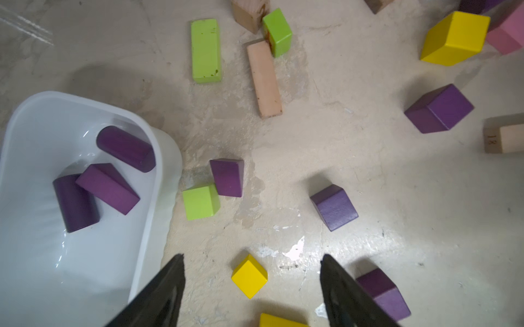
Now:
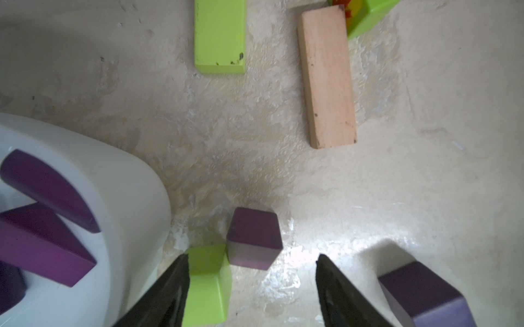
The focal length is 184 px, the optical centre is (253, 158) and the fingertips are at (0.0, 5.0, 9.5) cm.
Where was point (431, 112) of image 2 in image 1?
[329, 92]
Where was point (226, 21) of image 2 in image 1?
[208, 54]
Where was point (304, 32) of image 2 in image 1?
[248, 55]
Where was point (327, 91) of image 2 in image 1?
[263, 85]
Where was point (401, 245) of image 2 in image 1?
[322, 175]
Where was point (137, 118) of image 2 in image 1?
[162, 111]
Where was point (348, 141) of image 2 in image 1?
[277, 111]
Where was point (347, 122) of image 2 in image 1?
[275, 101]
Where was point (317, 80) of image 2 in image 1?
[257, 80]
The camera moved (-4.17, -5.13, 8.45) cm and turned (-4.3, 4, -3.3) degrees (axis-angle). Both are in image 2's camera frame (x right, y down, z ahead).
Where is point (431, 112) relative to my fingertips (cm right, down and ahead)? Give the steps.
Match in image 1: (329, 92)
Lens distortion: small
Without the rotation = (329, 92) rotated by (4.3, -4, 3.3) degrees = (320, 82)
Parallax in x = 320 - 431 = -111 px
Pixels from centre = 320 - 253 = 67 px
Depth = (focal length * move right - pixels from centre * move ahead) / parallax = (184 * (-4.17) - 67 * 8.45) / (-111) = (-767.28 - 566.15) / (-111) = -1333.43 / (-111) = 12.0 cm
Right of the camera = (x - centre x) * depth / focal length = (431 - 253) * 12.0 / 184 = 11.6 cm
Down from the camera = (y - centre y) * depth / focal length = (112 - 158) * 12.0 / 184 = -3.0 cm
Offset = (right, down, depth) - fingertips = (11.6, -3.0, 12.0) - (0.0, 5.0, 9.5) = (11.6, -8.0, 2.5) cm
If I closed now, would that point be between the fingertips? no
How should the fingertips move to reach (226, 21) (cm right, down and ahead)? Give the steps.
Match in image 1: (208, 54)
Lens distortion: small, but non-square pixels can throw off triangulation
Depth by eye ~ 10.5 cm
Right of the camera ~ -1.5 cm
Down from the camera ~ -7.4 cm
Offset = (right, down, depth) - fingertips = (-1.5, -7.4, 10.5) - (0.0, 5.0, 9.5) = (-1.5, -12.4, 1.0) cm
If I closed now, would that point be between the fingertips? no
